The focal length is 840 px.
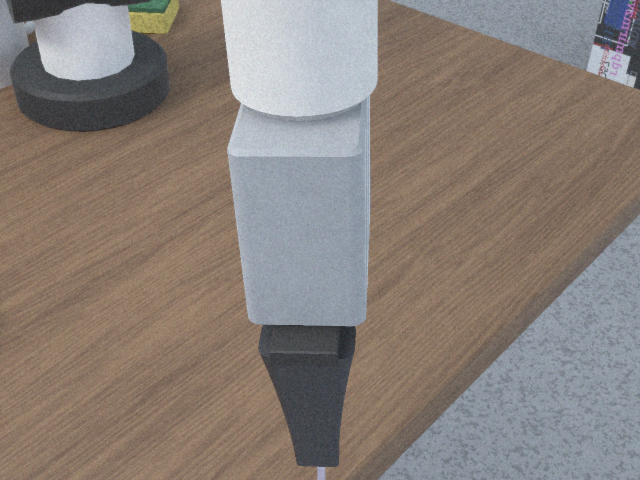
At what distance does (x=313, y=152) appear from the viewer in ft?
0.70

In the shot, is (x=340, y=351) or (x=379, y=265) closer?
(x=340, y=351)

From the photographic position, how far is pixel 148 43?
0.74 metres

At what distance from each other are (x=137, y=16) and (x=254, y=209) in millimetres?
656

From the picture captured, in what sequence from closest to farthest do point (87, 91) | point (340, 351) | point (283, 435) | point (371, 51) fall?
point (371, 51)
point (340, 351)
point (283, 435)
point (87, 91)

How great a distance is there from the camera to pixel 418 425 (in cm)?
48.3

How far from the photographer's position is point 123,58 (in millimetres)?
703

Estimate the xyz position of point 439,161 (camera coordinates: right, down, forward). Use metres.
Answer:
(0.095, -0.062, 0.668)

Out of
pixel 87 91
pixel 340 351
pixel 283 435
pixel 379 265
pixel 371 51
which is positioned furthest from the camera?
pixel 87 91

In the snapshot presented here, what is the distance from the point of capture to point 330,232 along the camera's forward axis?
227mm

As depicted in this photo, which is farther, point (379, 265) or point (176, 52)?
point (176, 52)

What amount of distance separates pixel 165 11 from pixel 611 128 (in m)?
0.43

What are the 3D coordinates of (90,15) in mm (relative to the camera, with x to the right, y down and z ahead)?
(-180, -176, 660)

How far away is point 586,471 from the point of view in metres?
1.55

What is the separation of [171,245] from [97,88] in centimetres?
17.8

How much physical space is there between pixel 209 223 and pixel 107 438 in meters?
0.19

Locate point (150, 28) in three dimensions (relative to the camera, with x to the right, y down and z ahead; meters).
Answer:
(-0.168, -0.209, 0.831)

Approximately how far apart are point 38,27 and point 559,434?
1.28m

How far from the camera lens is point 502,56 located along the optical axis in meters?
0.81

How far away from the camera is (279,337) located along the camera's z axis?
0.25m

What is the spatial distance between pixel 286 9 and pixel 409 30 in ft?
2.21

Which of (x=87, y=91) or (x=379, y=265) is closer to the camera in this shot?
(x=379, y=265)

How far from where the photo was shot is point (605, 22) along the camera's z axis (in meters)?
2.23
